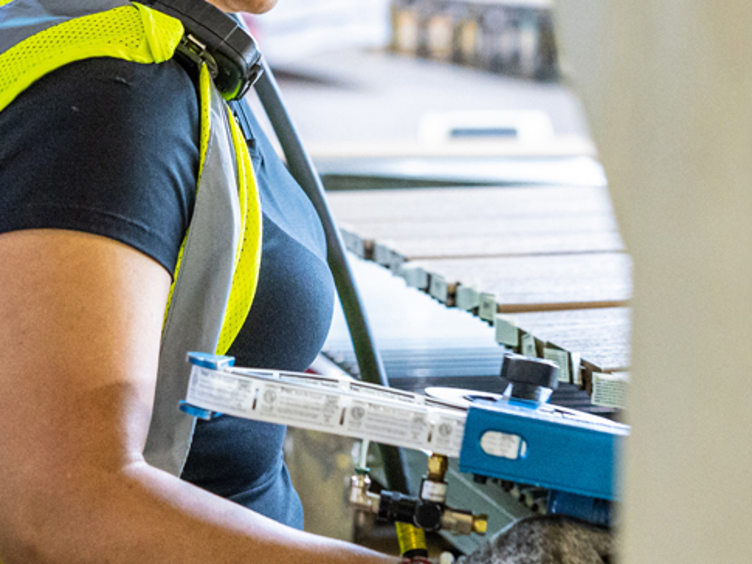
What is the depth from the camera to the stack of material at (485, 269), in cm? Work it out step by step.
Opposite edges: (346, 248), (622, 248)
Real span across the line of sight ≈ 33.2 cm
Span in the image = 622 - 346 = 276 px
Focal length ≈ 1510 px
Distance = focal length * real span / span in the image = 1510 * 33.2 / 276 = 181.6 cm
